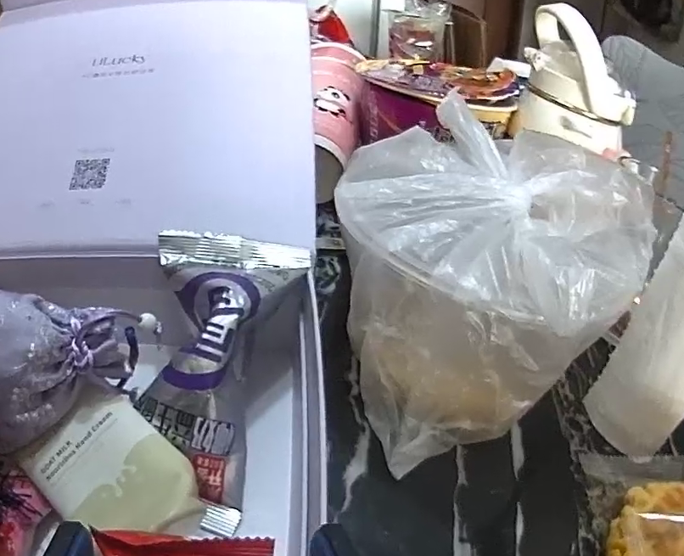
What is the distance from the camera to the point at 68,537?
9.0 centimetres

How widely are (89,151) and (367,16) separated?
74.8cm

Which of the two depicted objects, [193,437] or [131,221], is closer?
[193,437]

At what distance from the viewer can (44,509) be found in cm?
15.8

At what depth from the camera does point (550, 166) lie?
234mm

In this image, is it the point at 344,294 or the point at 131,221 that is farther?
the point at 344,294

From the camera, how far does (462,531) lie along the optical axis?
19.8 cm

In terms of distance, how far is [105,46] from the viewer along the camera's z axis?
28.4 cm

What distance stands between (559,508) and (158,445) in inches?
7.17

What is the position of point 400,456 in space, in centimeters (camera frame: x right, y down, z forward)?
(2.7, 7.4, 21.6)

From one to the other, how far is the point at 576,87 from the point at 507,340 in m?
0.26

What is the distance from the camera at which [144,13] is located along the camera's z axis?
0.991ft

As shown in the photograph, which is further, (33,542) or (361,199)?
(361,199)

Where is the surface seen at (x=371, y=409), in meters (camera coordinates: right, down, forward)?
(0.014, 0.057, 0.225)

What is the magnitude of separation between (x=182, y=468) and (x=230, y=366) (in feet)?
0.15

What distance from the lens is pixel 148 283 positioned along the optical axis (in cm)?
23.1

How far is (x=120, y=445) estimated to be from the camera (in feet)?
0.55

